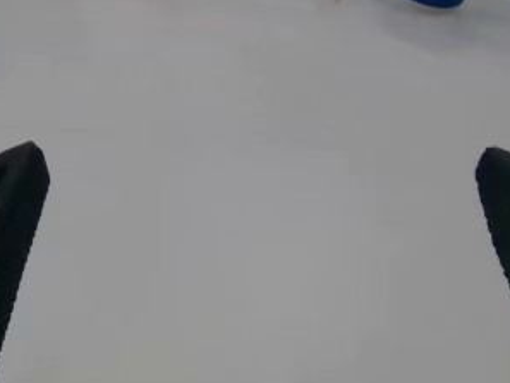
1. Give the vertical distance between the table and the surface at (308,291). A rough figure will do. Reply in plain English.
Its height is 0 cm.
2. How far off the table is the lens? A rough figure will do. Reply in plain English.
The camera is at 22 cm.
